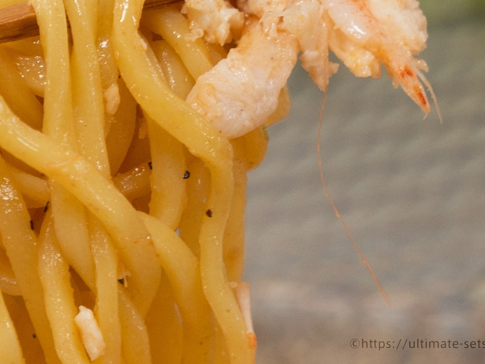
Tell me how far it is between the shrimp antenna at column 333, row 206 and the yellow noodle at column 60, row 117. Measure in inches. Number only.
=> 1.7
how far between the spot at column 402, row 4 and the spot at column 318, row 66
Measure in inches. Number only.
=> 0.6
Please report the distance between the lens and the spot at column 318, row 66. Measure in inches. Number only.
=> 5.2
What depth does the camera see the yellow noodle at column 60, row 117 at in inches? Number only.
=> 4.8
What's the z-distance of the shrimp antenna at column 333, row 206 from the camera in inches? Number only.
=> 5.4
